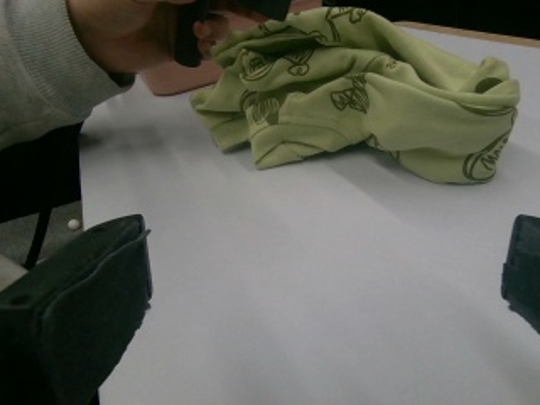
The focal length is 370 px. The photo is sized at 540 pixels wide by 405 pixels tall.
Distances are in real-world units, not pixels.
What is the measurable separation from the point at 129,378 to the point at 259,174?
160mm

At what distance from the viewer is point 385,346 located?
0.15 m

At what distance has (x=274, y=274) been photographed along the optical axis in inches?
7.61

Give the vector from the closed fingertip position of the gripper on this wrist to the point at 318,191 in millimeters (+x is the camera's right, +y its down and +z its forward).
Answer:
(17, -14, 138)

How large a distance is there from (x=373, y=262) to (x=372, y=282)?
14 millimetres

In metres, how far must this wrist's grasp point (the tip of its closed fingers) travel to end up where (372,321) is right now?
0.07

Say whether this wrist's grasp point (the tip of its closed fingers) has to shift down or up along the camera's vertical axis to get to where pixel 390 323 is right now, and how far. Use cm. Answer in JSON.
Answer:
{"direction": "down", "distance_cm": 4.7}

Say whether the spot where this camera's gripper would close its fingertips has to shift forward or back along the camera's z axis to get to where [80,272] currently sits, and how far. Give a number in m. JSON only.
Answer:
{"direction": "back", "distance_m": 0.046}

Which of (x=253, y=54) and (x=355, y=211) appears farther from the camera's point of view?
(x=253, y=54)

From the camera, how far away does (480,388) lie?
132mm

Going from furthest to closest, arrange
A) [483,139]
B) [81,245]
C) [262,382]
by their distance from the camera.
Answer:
[483,139] → [262,382] → [81,245]

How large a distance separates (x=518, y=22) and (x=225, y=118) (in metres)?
1.62

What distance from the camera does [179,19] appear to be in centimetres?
29.2

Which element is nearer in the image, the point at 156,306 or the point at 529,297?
the point at 529,297

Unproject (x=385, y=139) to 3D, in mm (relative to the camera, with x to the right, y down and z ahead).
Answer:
(76, -41, 235)

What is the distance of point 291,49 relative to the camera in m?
0.27

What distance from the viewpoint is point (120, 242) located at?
0.08 m

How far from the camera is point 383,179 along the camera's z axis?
251 millimetres

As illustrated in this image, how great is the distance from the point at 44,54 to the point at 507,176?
1.146 feet

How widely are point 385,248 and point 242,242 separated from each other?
8.2 centimetres

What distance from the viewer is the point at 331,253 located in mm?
200

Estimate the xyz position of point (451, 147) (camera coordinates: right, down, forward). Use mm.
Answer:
(113, -34, 220)

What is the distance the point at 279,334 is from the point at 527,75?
0.39 metres

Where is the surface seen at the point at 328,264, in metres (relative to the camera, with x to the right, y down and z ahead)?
(0.031, 0.033, 0.194)

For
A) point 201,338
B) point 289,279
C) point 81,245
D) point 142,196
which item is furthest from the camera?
point 142,196

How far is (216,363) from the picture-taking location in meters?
0.16

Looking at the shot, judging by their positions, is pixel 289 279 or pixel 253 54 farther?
pixel 253 54
